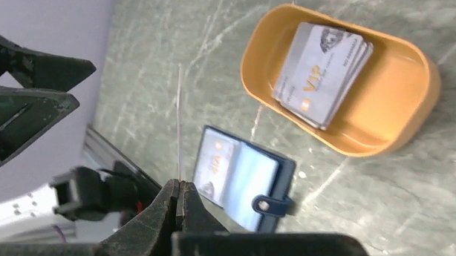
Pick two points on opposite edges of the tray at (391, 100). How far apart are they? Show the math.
Real span ≈ 19.2 cm
Edges: (249, 42), (424, 119)
Span in pixels = √((424 - 249)² + (119 - 42)²) = 191 px
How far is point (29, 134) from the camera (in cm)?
26.1
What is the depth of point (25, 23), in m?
0.67
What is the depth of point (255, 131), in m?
0.41
